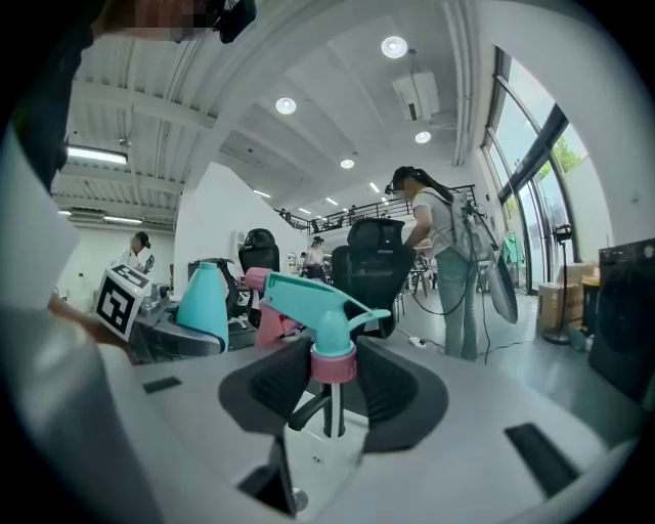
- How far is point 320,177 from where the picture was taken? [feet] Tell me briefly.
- Judging by eye, point 320,177 is 21.1 feet from the camera.
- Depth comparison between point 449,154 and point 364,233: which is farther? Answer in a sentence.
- Comparing how far point 449,154 and point 364,233 are from the camera, the farther is point 449,154.
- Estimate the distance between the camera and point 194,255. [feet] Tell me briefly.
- The camera depth at point 194,255 is 7.5 feet.
